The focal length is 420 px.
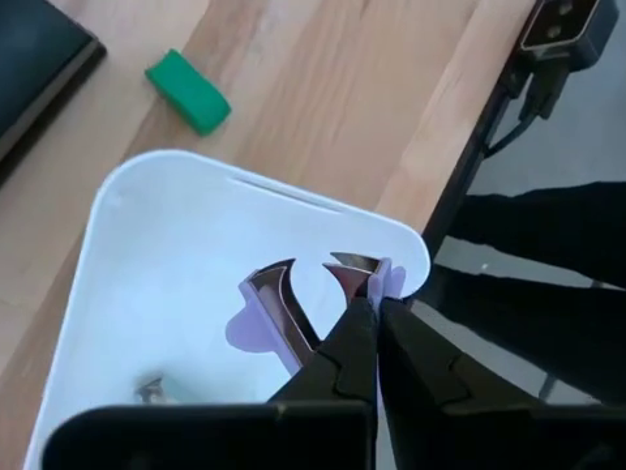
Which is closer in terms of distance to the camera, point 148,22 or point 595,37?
point 148,22

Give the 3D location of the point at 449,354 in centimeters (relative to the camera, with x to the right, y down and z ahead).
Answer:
(2.4, 2.1, 7.2)

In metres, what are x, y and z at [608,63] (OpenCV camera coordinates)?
(1.159, -0.674, 1.593)

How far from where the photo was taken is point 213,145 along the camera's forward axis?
0.220 m

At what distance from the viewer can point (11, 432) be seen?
20.0 centimetres

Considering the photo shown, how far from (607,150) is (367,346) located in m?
2.032

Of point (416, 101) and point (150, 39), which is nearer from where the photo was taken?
point (150, 39)

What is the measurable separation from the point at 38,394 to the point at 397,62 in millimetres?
263

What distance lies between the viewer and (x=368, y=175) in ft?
0.861

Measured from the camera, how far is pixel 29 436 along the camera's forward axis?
0.669ft

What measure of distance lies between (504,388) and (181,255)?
18.7cm

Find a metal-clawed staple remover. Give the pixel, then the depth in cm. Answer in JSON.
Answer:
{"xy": [274, 304], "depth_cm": 13.3}

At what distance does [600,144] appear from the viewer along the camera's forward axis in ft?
5.390

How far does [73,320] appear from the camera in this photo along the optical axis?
0.136 meters

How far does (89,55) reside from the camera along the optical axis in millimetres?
167

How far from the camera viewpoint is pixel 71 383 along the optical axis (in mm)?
206

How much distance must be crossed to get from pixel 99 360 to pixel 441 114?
24.8cm

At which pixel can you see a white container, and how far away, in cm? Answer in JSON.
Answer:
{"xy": [174, 300], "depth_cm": 22.3}

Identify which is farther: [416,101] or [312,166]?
[416,101]
